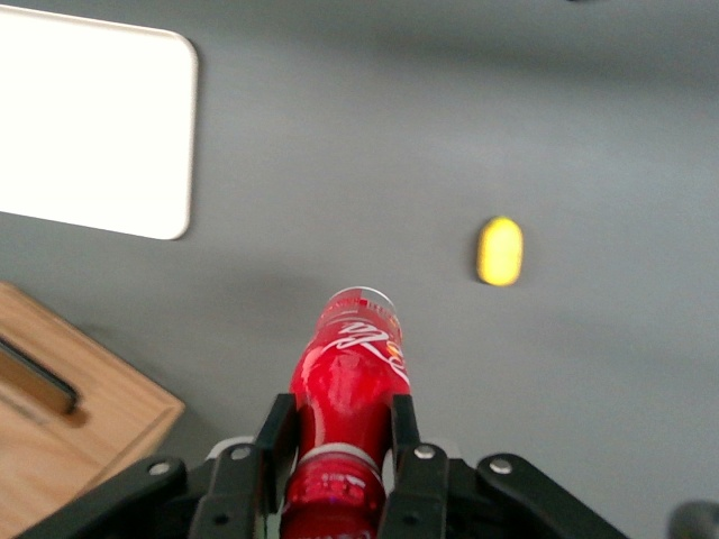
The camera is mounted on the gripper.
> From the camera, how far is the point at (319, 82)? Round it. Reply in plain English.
Estimated at 54 centimeters.
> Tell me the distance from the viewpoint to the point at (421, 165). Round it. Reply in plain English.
It's 56 centimeters away.
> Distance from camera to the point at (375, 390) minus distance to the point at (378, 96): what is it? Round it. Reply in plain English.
That's about -40 centimeters.
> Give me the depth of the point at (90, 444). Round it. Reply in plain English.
I'd say 52 centimeters.
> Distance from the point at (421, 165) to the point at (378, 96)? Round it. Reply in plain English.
Roughly 10 centimeters in a straight line.
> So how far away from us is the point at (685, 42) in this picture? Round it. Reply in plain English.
That's 50 centimeters.
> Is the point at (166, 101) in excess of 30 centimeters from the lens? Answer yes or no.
yes
